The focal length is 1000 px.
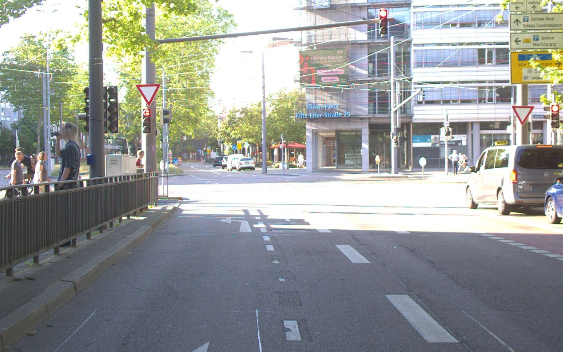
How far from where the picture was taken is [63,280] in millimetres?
10858

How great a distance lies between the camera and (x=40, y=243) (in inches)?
470

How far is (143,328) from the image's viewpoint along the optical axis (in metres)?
8.92

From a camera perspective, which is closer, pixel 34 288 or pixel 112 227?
pixel 34 288

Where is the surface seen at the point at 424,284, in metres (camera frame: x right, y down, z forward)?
(1.73, 1.33, 12.00)

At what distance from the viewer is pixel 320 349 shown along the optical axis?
8058mm

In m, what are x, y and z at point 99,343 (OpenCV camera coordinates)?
(-1.49, 1.40, 8.28)

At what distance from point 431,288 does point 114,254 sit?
4647mm

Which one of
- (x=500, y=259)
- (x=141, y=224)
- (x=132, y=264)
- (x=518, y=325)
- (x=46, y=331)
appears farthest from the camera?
(x=141, y=224)

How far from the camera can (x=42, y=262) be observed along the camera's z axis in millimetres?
12106

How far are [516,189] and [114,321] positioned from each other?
18371mm

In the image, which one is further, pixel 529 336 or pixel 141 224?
pixel 141 224

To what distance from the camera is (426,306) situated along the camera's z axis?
10156 millimetres

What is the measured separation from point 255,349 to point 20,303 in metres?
2.63

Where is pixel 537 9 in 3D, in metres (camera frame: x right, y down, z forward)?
(9.41, -5.90, 36.69)

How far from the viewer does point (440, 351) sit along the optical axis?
8020mm

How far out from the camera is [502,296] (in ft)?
36.4

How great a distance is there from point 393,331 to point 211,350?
1773mm

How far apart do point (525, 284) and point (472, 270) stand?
4.37ft

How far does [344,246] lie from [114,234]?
3.98 m

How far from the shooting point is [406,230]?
67.9 feet

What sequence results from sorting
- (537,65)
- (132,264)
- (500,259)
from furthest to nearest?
(537,65), (500,259), (132,264)

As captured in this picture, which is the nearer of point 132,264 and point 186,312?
point 186,312
